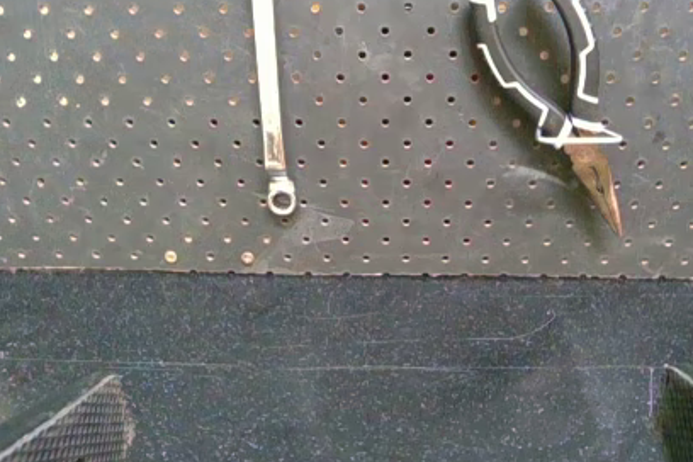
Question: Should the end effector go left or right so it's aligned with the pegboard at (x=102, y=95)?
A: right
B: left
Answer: B

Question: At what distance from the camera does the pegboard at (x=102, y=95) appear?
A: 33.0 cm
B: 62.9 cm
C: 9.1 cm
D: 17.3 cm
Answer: A

